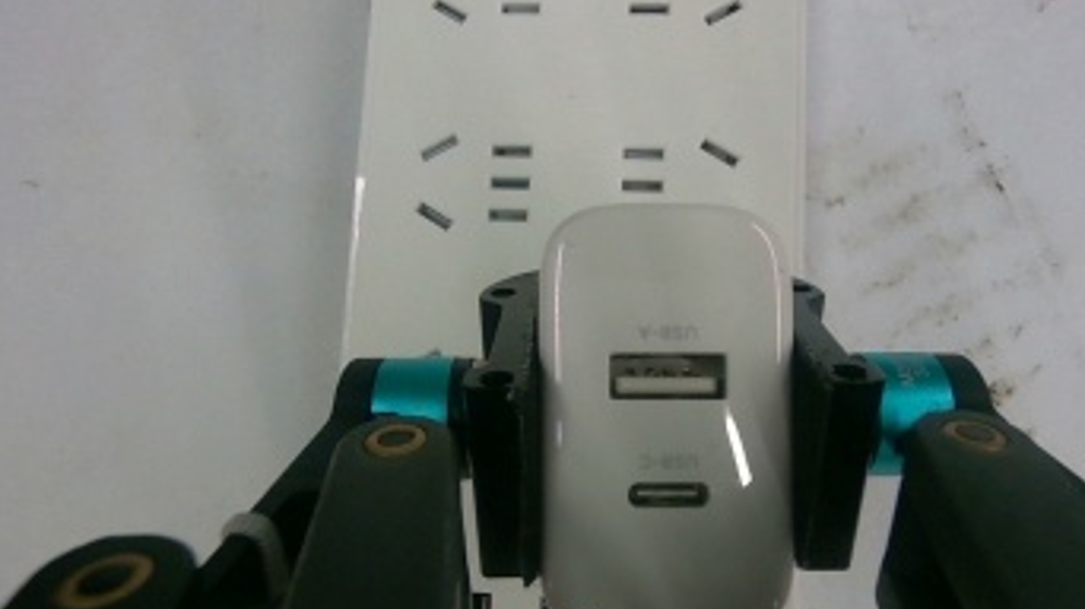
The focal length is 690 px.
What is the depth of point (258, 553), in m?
0.07
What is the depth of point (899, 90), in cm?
15.9
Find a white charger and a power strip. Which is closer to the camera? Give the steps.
White charger: pixel (661, 280), depth ≈ 9.5 cm
Power strip: pixel (563, 99), depth ≈ 13.3 cm
Depths: 9.5 < 13.3
Closer: white charger
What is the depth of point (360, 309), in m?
0.13
